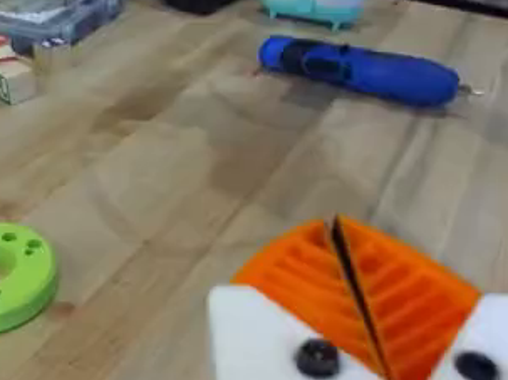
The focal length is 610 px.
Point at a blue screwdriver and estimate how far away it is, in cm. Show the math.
Position in the image: (403, 79)
Endpoints: (264, 43), (458, 92)
Apparent span = sqrt((458 - 264)^2 + (92 - 43)^2) = 200 px
True span ≈ 20.3 cm
Distance from the camera = focal length * true span / apparent span = 610 * 20.3 / 200 = 61.9 cm
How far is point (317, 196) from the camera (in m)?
0.49
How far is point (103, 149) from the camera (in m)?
0.54
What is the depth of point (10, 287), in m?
0.38
